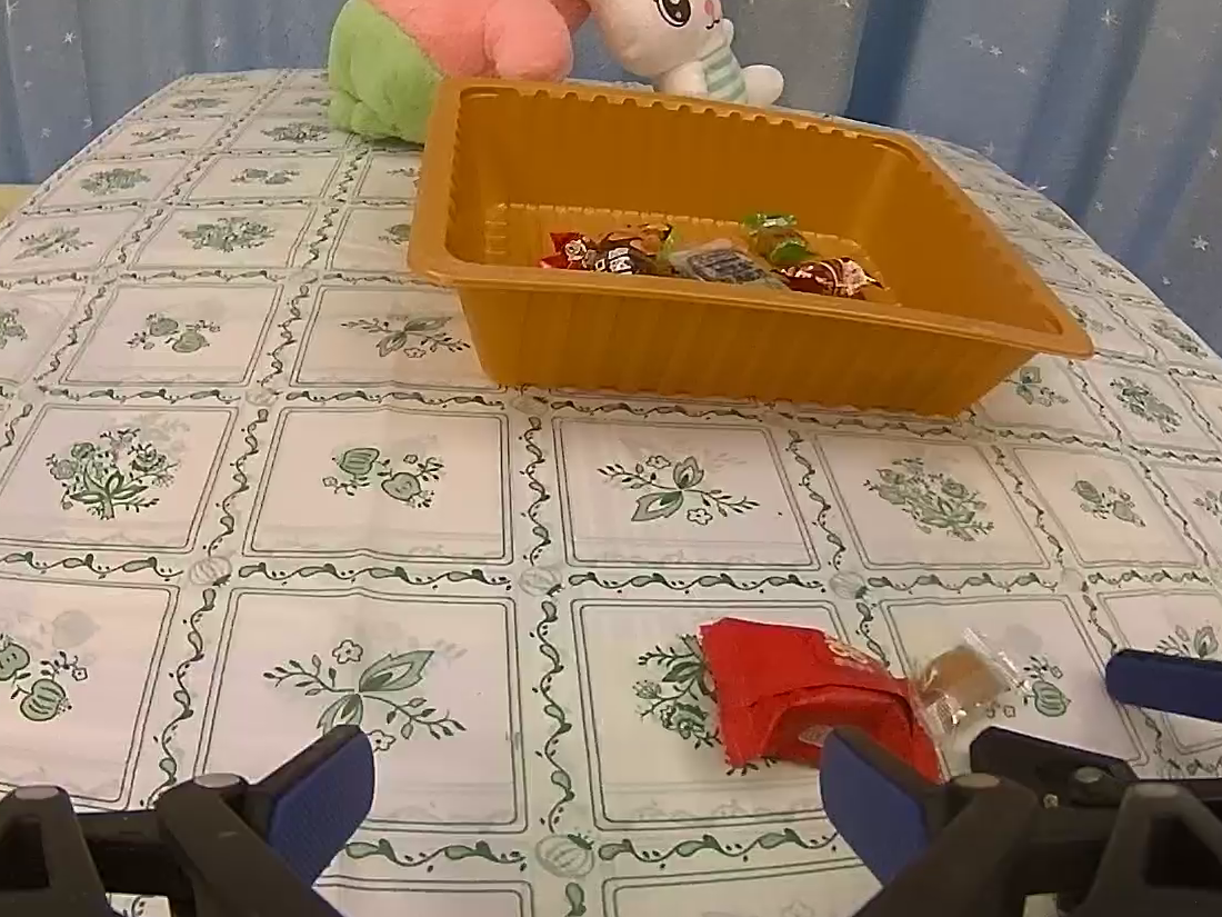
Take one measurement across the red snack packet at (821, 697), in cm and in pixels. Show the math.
Actual size ≈ 3.5 cm
Edges: (816, 763), (826, 634)
Apparent size = √((826 − 816)² + (763 − 634)²) = 129 px
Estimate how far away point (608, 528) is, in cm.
27.0
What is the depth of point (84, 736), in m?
0.186
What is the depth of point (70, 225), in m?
0.369
